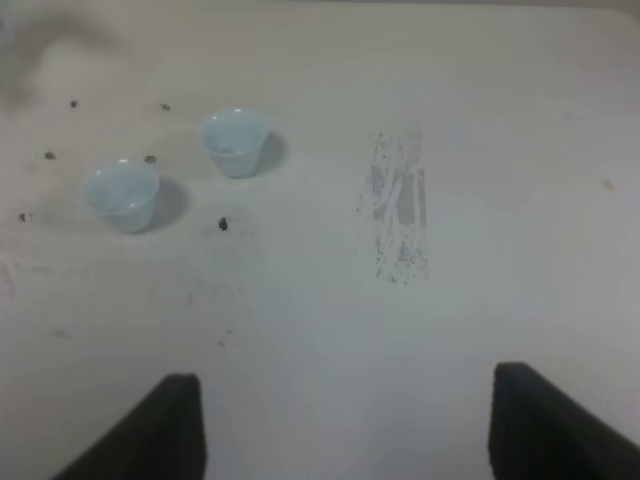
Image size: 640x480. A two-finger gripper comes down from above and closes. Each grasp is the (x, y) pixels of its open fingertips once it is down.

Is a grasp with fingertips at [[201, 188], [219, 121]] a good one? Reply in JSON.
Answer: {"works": true}

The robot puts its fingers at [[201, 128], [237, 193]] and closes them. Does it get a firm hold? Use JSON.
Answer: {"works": true}

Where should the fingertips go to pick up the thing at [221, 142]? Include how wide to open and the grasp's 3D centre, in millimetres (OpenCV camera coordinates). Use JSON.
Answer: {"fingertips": [[188, 159], [282, 148]], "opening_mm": 78, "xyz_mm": [-72, -73, 512]}

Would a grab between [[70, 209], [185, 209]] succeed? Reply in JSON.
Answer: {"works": true}

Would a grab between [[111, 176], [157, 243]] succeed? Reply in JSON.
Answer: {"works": true}

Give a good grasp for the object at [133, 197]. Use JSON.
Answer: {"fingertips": [[76, 225], [178, 194]]}

